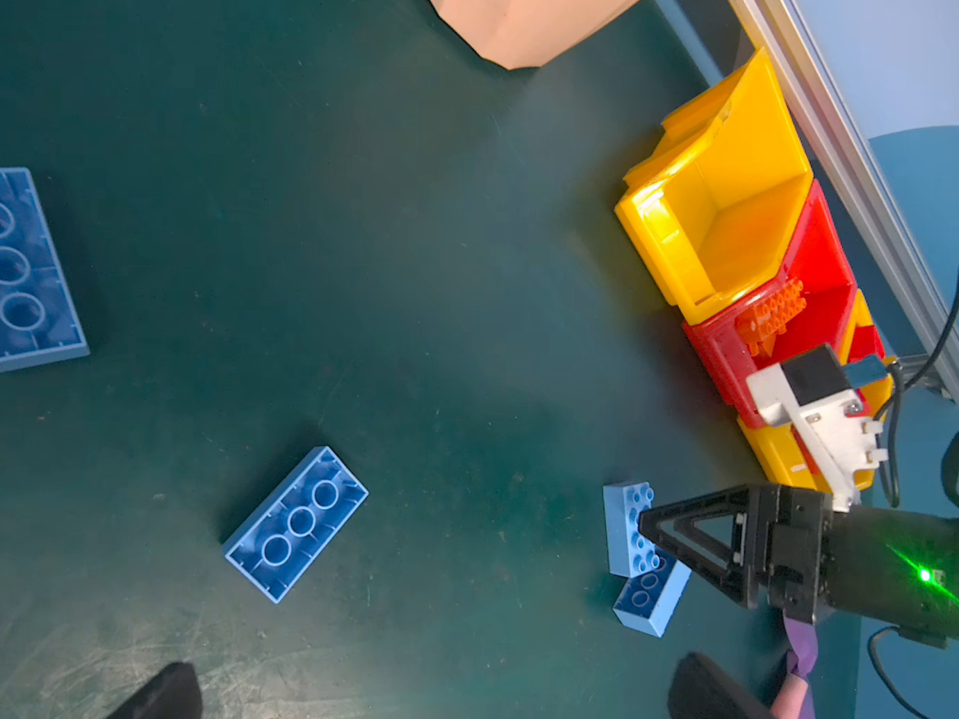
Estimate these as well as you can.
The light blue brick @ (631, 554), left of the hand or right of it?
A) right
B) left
A) right
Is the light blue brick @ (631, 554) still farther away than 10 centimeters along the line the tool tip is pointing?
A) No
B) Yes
B) Yes
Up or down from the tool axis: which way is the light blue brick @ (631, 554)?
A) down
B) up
A) down
